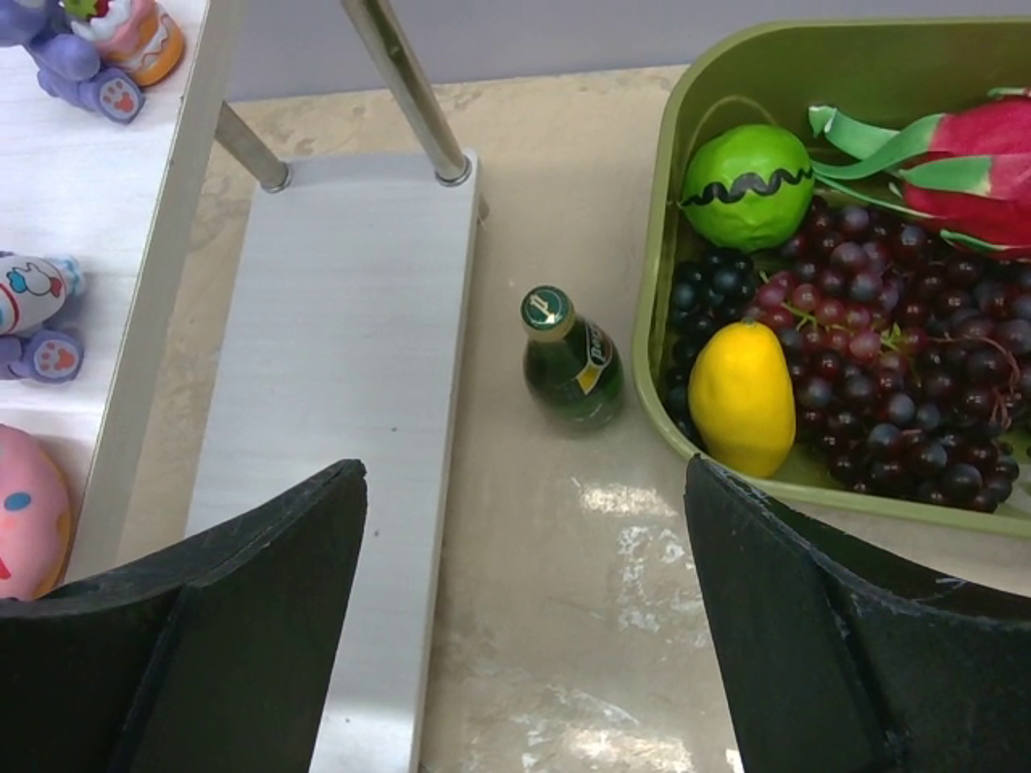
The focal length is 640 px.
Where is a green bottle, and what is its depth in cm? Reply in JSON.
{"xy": [571, 361], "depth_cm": 37.2}
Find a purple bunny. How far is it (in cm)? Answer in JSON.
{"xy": [73, 73], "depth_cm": 17.8}
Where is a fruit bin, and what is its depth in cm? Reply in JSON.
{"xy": [896, 71], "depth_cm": 38.1}
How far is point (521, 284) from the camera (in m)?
0.542
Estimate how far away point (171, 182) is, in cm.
19.3
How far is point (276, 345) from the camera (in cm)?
49.8
